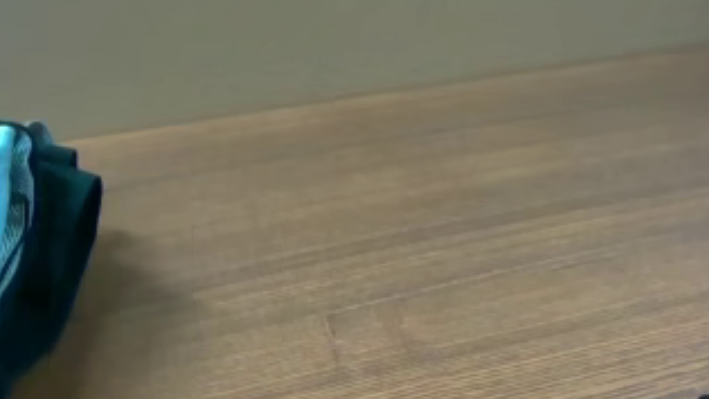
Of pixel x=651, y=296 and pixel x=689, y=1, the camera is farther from pixel x=689, y=1.
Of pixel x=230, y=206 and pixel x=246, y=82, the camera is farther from pixel x=246, y=82.
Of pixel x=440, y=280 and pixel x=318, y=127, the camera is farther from pixel x=318, y=127.
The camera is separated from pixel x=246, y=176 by 0.523 metres.
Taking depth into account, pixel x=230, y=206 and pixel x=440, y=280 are 0.157 metres apart.
